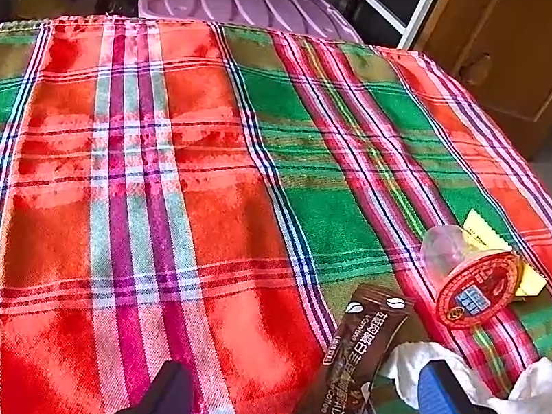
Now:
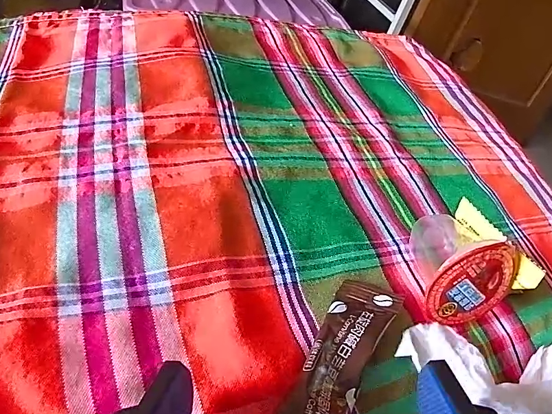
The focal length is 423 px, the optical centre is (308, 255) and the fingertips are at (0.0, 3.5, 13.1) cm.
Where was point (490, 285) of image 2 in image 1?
[495, 291]
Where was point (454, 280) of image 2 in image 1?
[463, 286]
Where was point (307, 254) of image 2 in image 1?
[326, 258]
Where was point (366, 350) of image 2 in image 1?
[380, 347]
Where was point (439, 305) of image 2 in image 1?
[447, 309]
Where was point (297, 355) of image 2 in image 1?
[316, 351]
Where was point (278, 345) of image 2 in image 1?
[299, 341]
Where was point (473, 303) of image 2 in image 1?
[479, 308]
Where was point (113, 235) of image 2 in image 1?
[145, 234]
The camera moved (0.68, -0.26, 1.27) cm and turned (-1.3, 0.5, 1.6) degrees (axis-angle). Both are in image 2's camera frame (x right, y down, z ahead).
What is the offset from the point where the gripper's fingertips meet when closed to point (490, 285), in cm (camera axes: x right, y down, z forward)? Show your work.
In image 1: (495, 291)
Lens distortion: too large to triangulate
Depth ≈ 17.0 cm
Right of the camera ≈ 7.8 cm
Down from the camera ≈ 1.3 cm
From the fingertips = (right, down, depth) − fingertips = (7.8, 1.3, 17.0) − (0.0, 3.5, 13.1) = (7.8, -2.2, 3.9) cm
Between the fingers? no
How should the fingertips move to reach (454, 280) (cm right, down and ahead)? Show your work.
In image 1: (463, 286)
Lens distortion: small
Corrected for the turn = (463, 286) rotated by (1.3, -0.5, -1.6) degrees = (459, 272)
Parallax in y = 272 − 280 = -8 px, too small to triangulate
Depth ≈ 16.2 cm
Right of the camera ≈ 5.8 cm
Down from the camera ≈ 1.0 cm
From the fingertips = (right, down, depth) − fingertips = (5.8, 1.0, 16.2) − (0.0, 3.5, 13.1) = (5.8, -2.5, 3.1) cm
Between the fingers? no
